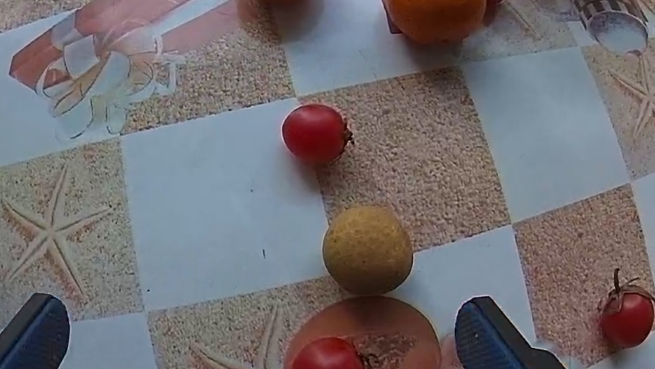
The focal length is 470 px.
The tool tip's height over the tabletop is 0.020 m.
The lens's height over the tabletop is 0.155 m.
